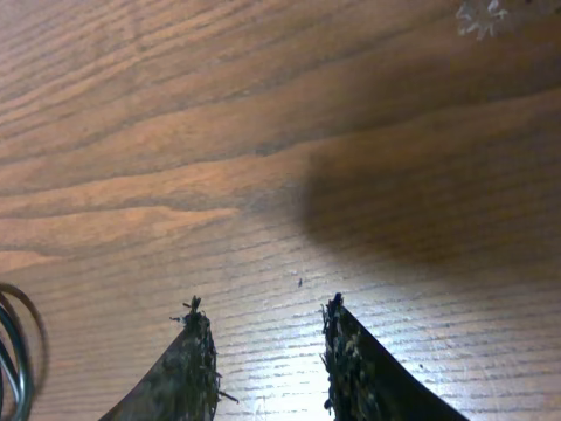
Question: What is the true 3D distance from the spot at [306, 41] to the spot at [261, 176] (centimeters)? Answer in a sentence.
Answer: It comes to 5.6 centimetres.

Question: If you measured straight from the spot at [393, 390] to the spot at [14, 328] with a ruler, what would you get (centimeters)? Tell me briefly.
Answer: Best guess: 20.7 centimetres.

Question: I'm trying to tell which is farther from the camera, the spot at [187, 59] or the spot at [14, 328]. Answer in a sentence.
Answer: The farther one is the spot at [14, 328].

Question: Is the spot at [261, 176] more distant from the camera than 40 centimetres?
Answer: no

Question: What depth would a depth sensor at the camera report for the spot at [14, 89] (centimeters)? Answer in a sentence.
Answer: I'd say 19.5 centimetres.

